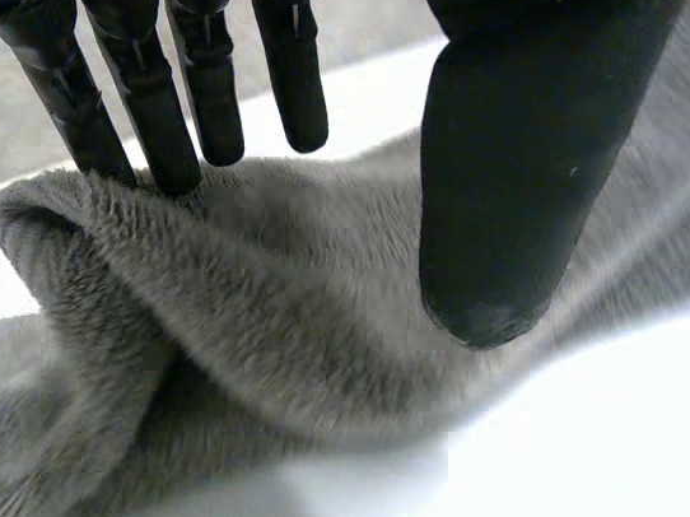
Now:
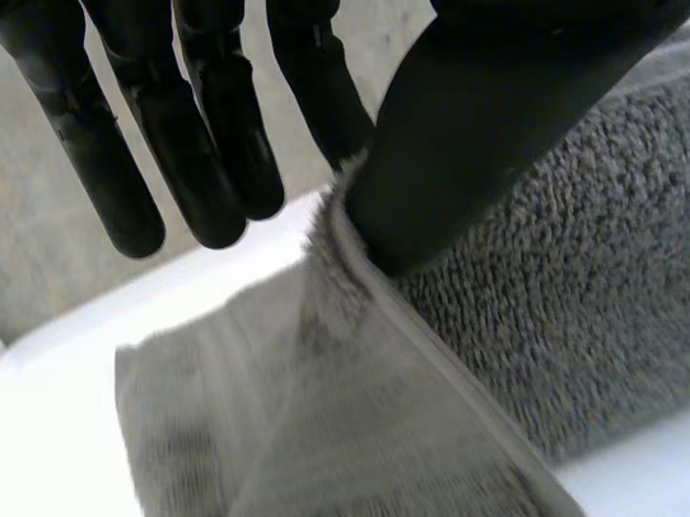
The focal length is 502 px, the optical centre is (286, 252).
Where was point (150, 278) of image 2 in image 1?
out of view
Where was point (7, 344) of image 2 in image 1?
out of view
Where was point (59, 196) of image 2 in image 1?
out of view
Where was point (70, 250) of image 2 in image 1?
out of view
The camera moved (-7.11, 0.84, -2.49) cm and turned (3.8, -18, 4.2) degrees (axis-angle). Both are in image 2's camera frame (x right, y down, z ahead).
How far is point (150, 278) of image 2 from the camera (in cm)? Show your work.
Match in image 1: out of view, so can't triangulate
Estimated depth: about 67.0 cm
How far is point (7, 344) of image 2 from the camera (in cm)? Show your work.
Match in image 1: out of view, so can't triangulate
Estimated depth: about 67.8 cm
